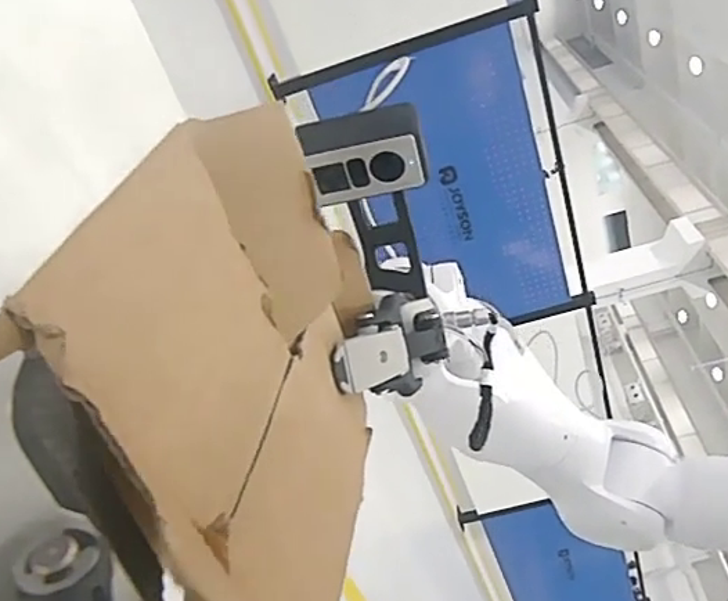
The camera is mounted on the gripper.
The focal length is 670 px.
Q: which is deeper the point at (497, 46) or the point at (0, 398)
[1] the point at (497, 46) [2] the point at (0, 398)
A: [1] the point at (497, 46)
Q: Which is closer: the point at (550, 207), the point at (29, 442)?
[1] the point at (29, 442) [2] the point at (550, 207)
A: [1] the point at (29, 442)
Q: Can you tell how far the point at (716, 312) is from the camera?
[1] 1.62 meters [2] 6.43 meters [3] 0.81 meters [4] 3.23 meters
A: [2] 6.43 meters
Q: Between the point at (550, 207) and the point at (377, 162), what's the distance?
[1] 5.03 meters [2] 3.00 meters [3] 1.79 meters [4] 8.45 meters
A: [2] 3.00 meters
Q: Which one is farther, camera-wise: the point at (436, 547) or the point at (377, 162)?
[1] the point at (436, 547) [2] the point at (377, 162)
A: [1] the point at (436, 547)
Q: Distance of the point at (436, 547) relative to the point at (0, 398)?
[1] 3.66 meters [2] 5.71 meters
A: [1] 3.66 meters
